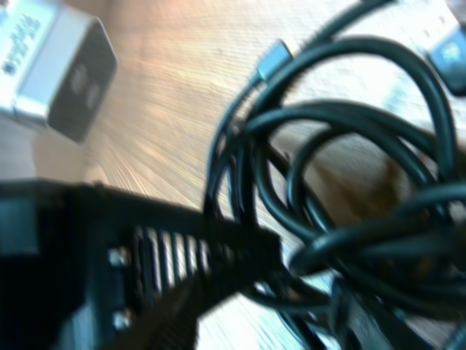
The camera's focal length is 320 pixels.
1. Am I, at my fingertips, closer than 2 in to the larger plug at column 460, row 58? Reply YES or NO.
NO.
